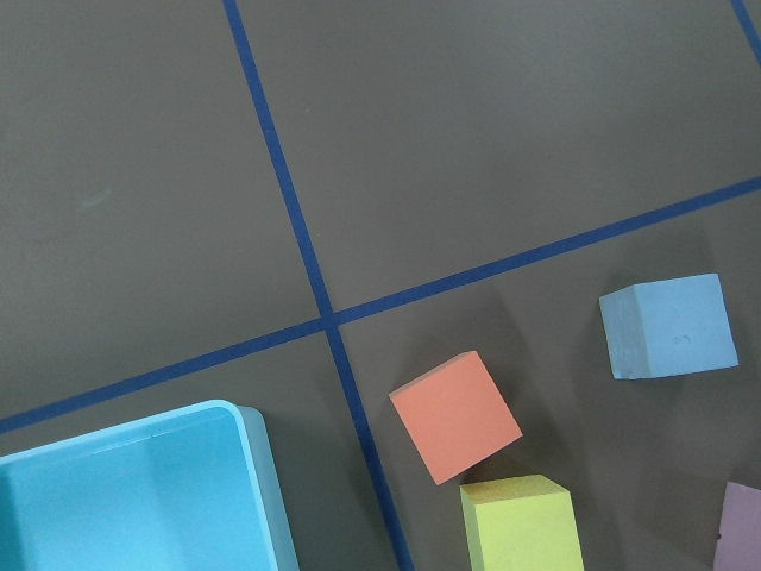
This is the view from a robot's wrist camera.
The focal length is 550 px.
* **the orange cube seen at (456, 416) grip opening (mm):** 62
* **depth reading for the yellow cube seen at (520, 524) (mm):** 332
